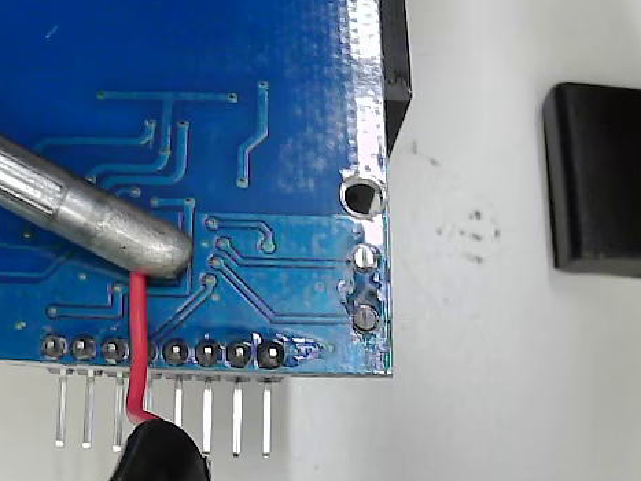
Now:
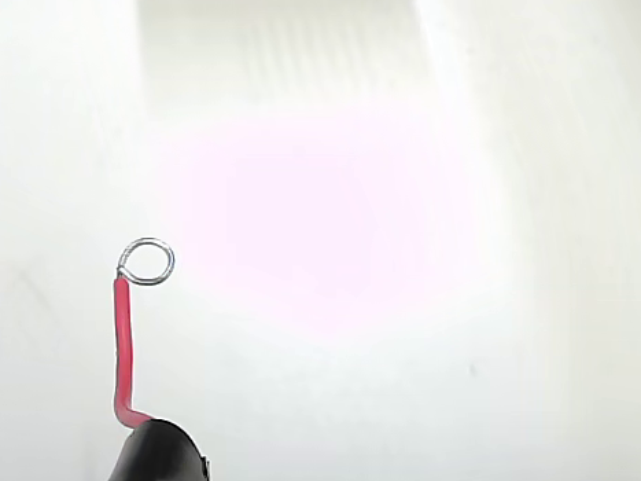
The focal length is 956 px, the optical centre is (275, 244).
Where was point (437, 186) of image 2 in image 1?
out of view
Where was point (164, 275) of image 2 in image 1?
out of view
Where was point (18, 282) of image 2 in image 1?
out of view
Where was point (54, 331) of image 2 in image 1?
out of view
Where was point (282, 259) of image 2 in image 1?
out of view
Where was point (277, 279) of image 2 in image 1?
out of view
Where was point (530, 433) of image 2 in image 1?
out of view
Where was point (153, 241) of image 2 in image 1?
out of view
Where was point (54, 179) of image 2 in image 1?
out of view
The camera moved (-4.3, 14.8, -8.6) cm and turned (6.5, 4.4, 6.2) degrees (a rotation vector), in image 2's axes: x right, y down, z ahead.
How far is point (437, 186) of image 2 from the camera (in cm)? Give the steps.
Match in image 1: out of view, so can't triangulate
Depth ≈ 27.3 cm
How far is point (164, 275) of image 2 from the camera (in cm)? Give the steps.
Match in image 1: out of view, so can't triangulate
Depth ≈ 25.2 cm
